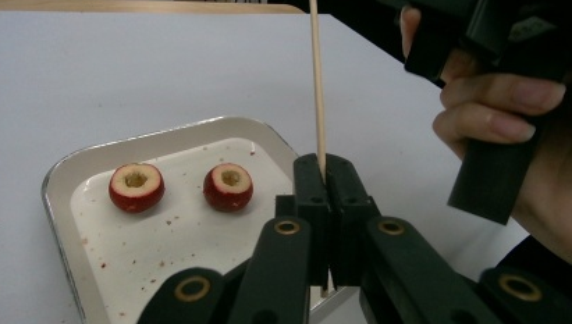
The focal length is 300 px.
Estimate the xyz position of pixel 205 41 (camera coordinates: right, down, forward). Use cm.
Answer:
(-9.7, -14.6, 36.5)

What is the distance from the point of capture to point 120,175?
0.17 meters

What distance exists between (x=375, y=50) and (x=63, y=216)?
0.47m

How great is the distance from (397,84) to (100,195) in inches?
14.74

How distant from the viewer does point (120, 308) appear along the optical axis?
0.466ft

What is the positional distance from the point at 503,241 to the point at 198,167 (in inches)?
9.77

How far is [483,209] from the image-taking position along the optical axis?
0.13 metres

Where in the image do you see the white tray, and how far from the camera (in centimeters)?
(166, 132), 21.1 centimeters

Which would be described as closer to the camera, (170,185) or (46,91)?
(170,185)

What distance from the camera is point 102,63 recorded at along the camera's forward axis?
0.28m

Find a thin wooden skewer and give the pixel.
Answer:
(316, 79)

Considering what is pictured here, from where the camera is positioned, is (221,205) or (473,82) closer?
(473,82)

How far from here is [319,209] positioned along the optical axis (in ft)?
0.25

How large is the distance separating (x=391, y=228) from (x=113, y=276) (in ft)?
0.47

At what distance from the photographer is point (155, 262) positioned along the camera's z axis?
0.529ft

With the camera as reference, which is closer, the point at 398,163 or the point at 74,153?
the point at 74,153

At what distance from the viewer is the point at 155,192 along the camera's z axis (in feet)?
0.57

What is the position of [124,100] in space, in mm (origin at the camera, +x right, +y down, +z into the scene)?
(-135, -51, 252)

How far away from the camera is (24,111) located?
21.7 cm
